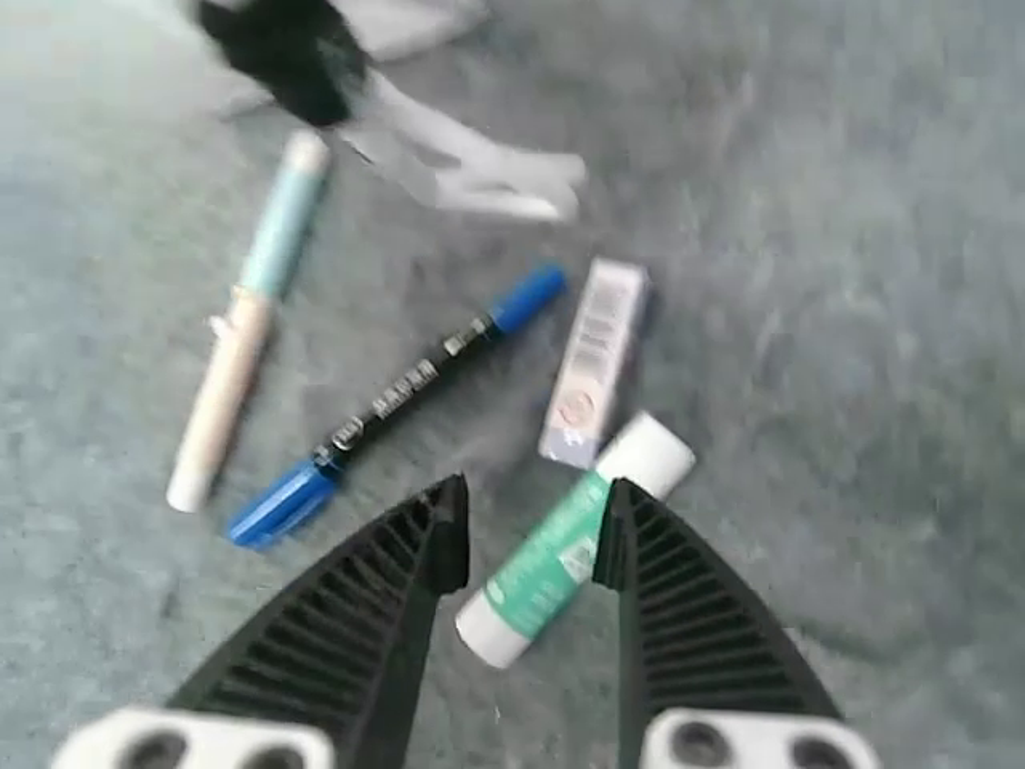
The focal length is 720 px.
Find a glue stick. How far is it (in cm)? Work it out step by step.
Location: (553, 567)
Opposite edges: (473, 653), (672, 433)
Apparent size = √((672 − 473)² + (653 − 433)²) = 297 px
Actual size ≈ 8.9 cm
Depth = focal length × actual size / apparent size = 720 × 8.9 / 297 = 21.6 cm
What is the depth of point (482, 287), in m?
0.24
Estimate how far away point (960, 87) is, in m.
0.21
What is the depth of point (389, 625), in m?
0.10
